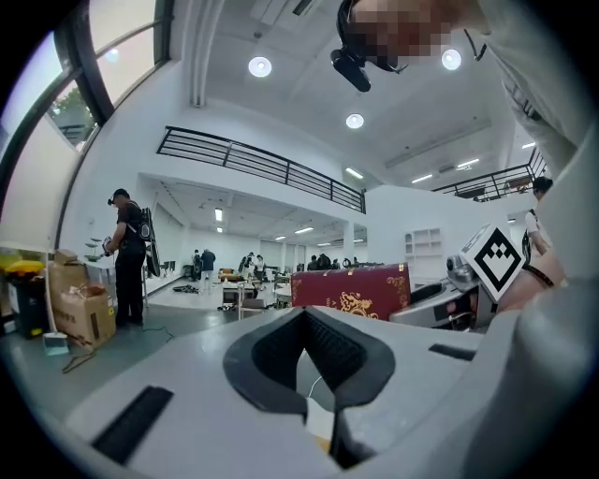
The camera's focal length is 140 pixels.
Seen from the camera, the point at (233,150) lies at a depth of 2.81 m.
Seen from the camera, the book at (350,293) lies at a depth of 0.22 m.
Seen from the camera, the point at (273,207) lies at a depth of 3.83 m.
